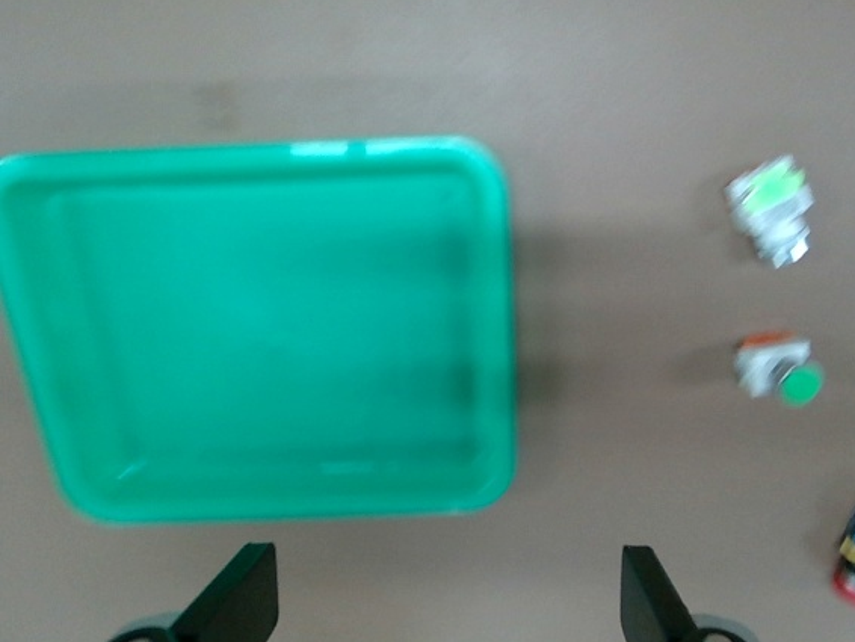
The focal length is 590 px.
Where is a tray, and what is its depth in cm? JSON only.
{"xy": [274, 331], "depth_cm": 42.2}
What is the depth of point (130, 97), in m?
0.369
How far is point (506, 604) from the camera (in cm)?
51.2
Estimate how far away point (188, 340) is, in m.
0.423
